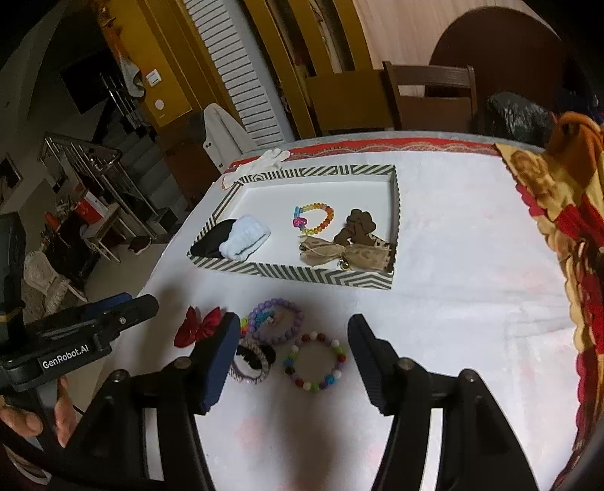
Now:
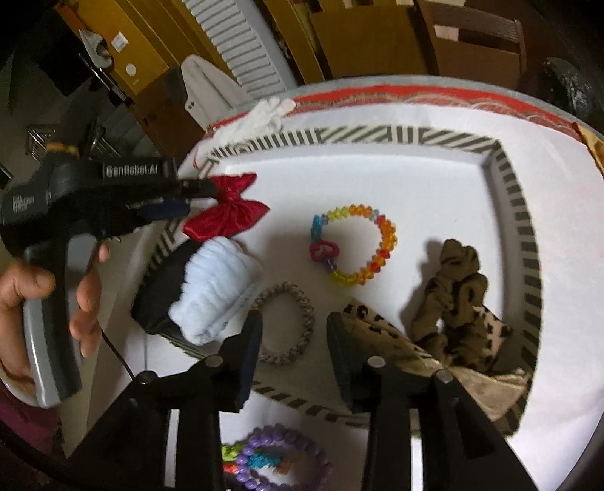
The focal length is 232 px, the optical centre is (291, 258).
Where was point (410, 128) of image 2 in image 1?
[346, 166]
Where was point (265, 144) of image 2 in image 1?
[272, 175]
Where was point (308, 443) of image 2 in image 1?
[290, 303]
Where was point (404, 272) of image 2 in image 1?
[336, 228]
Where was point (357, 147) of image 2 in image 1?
[320, 177]
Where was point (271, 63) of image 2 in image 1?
[273, 116]
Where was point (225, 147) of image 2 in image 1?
[247, 176]
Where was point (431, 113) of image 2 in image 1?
[368, 157]
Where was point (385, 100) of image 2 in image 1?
[345, 151]
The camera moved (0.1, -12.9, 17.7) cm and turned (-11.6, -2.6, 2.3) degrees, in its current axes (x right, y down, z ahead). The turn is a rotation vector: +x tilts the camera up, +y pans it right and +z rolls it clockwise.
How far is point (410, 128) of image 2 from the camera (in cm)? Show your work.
Match in image 1: (346, 166)
Lens distortion: too large to triangulate
Depth by eye ≈ 16.3 cm
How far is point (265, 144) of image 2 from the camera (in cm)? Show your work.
Match in image 1: (272, 175)
Lens distortion: too large to triangulate
Depth by eye ≈ 24.1 cm
